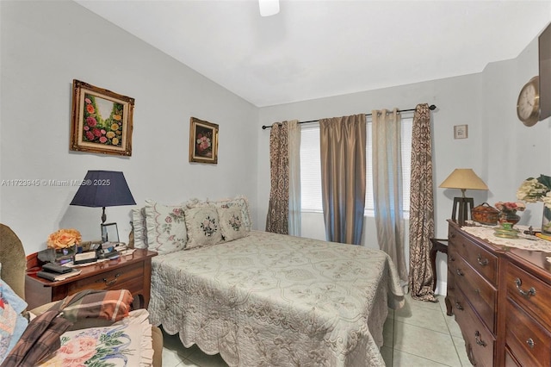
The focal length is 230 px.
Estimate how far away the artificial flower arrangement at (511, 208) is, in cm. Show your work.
Edges: (494, 206), (525, 207)
Physical size ≈ 21.8 cm
Apparent size = √((525 - 494)² + (207 - 206)²) = 31 px
Depth = focal length · physical size / apparent size = 230 · 21.8 / 31 = 161.7 cm
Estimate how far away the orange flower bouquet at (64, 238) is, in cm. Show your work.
Edges: (46, 241), (81, 236)
Physical size ≈ 22.5 cm
Apparent size = √((81 - 46)² + (241 - 236)²) = 35 px
Depth = focal length · physical size / apparent size = 230 · 22.5 / 35 = 147.9 cm
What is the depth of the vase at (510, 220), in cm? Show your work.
Edges: (499, 219), (520, 219)
Physical size ≈ 14.5 cm
Apparent size = 520 - 499 = 21 px
Depth = focal length · physical size / apparent size = 230 · 14.5 / 21 = 158.8 cm
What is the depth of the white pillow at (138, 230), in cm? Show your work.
Edges: (138, 207), (141, 248)
Physical size ≈ 37.0 cm
Apparent size = √((141 - 138)² + (248 - 207)²) = 41 px
Depth = focal length · physical size / apparent size = 230 · 37.0 / 41 = 207.6 cm
